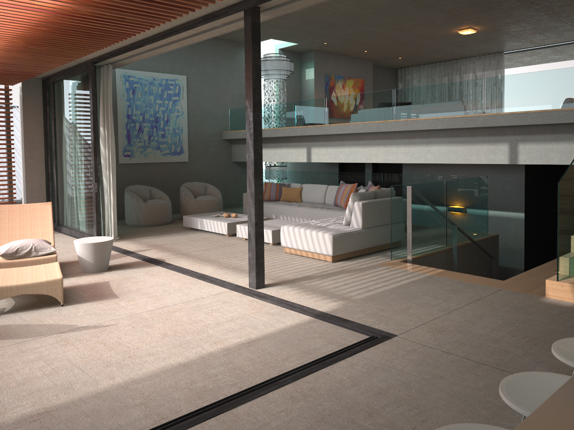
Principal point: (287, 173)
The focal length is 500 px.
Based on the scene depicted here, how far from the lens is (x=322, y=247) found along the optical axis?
642cm

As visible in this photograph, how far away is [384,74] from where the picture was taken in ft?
56.0

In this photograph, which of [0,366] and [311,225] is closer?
[0,366]

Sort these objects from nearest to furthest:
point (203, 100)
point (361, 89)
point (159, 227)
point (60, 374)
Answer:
point (60, 374) → point (159, 227) → point (203, 100) → point (361, 89)

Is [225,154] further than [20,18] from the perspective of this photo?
Yes

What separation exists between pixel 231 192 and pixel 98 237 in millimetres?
6505

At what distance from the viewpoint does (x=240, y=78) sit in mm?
12932

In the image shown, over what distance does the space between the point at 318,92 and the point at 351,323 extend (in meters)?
10.7

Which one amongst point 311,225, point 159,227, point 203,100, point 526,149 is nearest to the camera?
point 311,225

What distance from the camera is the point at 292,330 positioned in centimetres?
407

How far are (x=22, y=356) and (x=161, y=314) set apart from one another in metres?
1.18

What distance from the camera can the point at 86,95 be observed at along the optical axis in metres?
8.08

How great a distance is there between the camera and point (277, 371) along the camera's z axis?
3304 mm

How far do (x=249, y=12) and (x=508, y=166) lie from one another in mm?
6303

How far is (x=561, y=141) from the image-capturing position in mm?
6987

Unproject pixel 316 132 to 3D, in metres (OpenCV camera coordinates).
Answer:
(0.60, -0.83, 10.12)

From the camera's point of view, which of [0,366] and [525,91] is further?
[525,91]

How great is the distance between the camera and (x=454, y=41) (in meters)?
13.1

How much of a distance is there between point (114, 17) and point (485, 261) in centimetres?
657

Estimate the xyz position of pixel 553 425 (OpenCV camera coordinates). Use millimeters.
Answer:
(525, 498, 976)

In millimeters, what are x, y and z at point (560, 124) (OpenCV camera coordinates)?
(3845, -695, 6955)

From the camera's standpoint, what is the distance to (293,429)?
2575mm

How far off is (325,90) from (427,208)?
7.92 m
